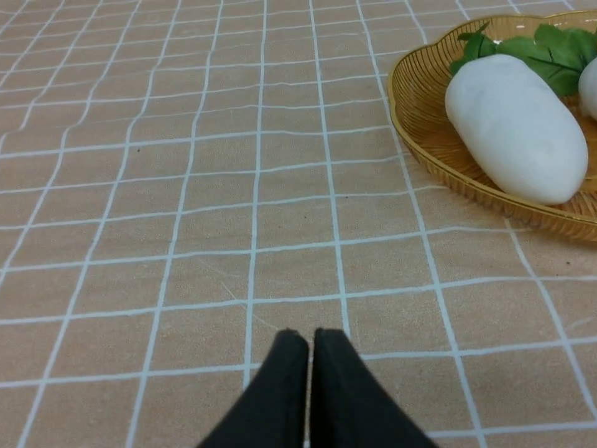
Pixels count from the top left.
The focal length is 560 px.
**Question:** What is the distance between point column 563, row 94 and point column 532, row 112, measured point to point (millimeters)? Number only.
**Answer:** 122

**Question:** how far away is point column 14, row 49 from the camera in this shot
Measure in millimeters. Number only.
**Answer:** 564

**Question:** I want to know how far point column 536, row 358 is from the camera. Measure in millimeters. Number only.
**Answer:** 252

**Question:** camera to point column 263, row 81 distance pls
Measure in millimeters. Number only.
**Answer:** 475

